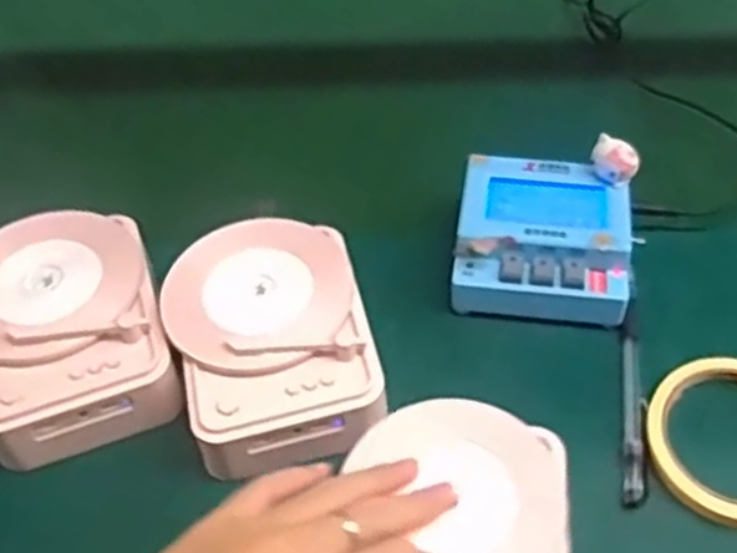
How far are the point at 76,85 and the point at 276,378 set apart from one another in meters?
0.464

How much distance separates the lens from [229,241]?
503 mm

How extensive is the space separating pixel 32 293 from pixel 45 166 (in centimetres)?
35.0

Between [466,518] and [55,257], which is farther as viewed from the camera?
[55,257]

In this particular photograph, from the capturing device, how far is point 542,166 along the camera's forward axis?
543 millimetres

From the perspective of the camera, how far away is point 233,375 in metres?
0.451

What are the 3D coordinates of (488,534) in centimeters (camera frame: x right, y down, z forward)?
(5.4, 11.5, 39.3)

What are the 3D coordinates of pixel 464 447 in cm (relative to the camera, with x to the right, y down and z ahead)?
(4.6, 8.1, 41.8)

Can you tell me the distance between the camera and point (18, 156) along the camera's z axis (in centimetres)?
80.8

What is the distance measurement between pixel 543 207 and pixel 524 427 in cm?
15.5

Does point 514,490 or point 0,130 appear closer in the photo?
point 514,490

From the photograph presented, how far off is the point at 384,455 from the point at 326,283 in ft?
0.353

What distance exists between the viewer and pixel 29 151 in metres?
0.806

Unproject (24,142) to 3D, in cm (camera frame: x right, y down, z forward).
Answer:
(-30.6, -12.1, 80.6)

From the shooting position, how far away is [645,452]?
0.452 metres

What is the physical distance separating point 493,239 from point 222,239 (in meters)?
0.154

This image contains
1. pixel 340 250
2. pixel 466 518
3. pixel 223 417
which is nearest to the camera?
pixel 466 518

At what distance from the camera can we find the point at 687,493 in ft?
1.441

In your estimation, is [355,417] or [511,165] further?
[511,165]

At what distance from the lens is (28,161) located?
2.644 ft

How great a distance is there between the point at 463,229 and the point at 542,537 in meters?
0.189

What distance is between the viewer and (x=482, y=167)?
539mm

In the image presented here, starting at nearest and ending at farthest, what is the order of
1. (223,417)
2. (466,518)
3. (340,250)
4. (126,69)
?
(466,518)
(223,417)
(340,250)
(126,69)
